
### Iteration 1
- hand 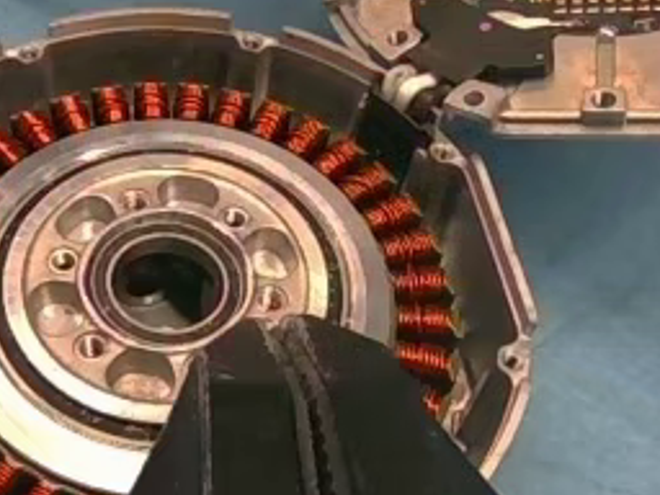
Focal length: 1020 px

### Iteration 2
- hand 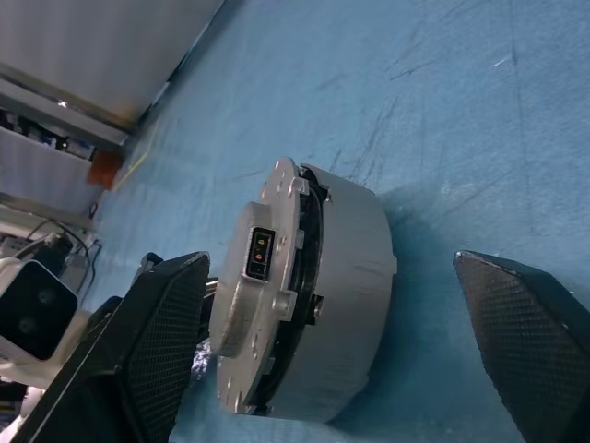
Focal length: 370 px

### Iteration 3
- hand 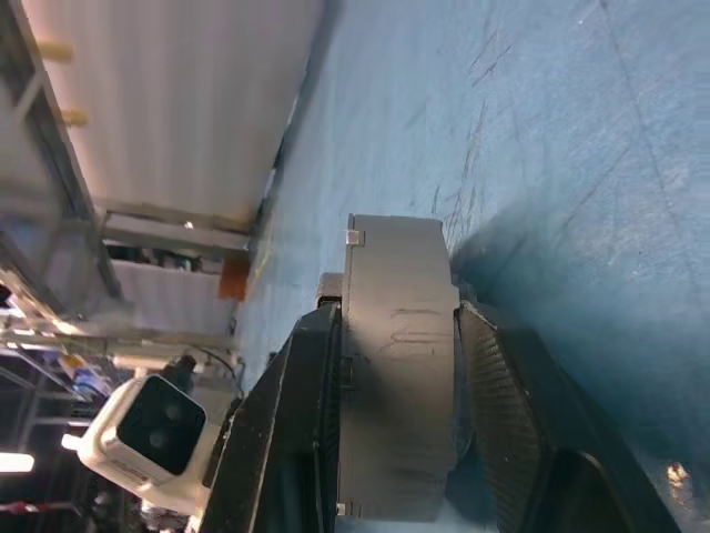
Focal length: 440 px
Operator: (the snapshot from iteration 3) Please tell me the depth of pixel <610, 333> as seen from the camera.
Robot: 100mm
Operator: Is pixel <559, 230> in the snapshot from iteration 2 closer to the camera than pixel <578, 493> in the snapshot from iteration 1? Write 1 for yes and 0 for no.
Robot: 1
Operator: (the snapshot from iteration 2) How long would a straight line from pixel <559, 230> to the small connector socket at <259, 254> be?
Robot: 87mm
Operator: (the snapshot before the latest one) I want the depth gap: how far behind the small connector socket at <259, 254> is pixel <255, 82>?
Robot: 245mm
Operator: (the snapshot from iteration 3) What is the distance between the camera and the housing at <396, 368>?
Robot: 93mm
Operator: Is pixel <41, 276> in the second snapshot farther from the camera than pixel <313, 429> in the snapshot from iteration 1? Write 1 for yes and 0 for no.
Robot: 1
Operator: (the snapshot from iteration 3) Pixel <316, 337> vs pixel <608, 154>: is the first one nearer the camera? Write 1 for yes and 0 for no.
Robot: 1
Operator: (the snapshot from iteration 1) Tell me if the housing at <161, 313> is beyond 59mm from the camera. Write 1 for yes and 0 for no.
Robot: 1
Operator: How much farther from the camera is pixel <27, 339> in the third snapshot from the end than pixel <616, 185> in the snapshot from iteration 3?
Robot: 24mm
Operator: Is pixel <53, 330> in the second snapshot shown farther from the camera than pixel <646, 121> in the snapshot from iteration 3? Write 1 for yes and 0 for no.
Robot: 1
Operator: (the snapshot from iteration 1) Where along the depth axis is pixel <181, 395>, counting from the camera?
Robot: 84mm
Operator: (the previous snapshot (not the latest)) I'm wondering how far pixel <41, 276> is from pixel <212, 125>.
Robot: 266mm
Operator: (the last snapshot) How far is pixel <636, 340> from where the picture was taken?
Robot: 94mm
